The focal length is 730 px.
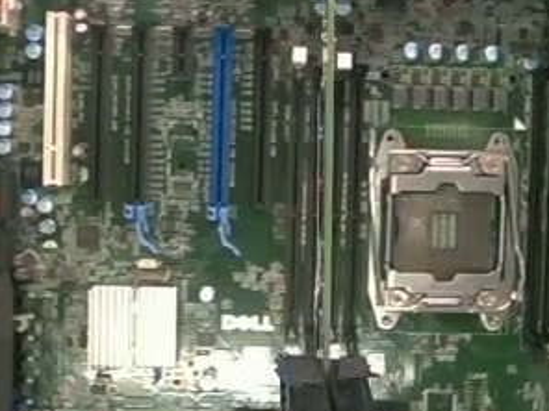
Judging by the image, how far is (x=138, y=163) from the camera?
36.6 centimetres

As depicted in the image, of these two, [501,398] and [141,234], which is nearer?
[141,234]

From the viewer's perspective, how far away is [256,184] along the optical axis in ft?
1.20

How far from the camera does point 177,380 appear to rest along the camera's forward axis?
0.39 metres

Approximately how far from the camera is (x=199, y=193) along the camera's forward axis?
0.38 m

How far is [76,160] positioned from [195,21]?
0.305ft

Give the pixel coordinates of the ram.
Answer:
(329, 161)

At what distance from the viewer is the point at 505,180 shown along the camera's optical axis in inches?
14.64

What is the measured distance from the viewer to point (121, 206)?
1.236 ft

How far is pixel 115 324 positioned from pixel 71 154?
3.51 inches

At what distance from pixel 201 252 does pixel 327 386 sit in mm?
245

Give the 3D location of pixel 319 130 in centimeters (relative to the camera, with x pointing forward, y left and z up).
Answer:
(37.0, -2.3, 3.9)

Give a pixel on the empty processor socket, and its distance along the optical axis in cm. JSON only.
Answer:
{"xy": [447, 226], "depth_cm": 37.5}

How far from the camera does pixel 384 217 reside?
37.5cm

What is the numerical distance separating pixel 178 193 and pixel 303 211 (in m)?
0.06

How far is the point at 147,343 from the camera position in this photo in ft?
1.24

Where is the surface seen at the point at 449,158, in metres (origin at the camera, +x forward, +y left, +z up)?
(0.370, -0.089, 0.024)
